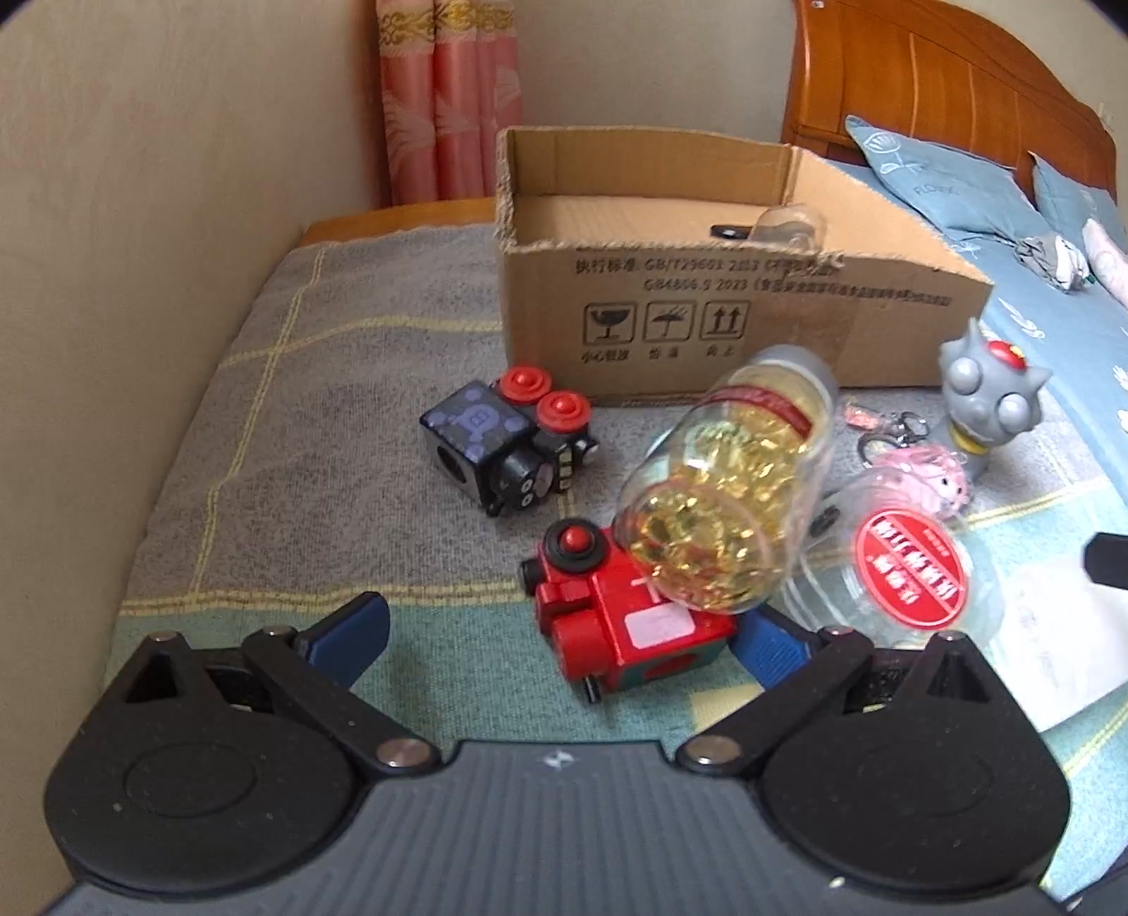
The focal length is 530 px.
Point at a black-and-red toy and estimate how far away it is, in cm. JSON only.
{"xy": [511, 440], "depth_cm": 17.8}
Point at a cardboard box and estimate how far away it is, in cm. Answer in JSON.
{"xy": [620, 294], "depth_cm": 18.4}
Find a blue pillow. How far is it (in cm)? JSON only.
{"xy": [961, 192], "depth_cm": 81.8}
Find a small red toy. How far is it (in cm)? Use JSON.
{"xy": [617, 634], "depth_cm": 13.3}
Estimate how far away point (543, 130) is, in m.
0.329
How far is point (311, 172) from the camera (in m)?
0.389
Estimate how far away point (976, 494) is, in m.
0.197
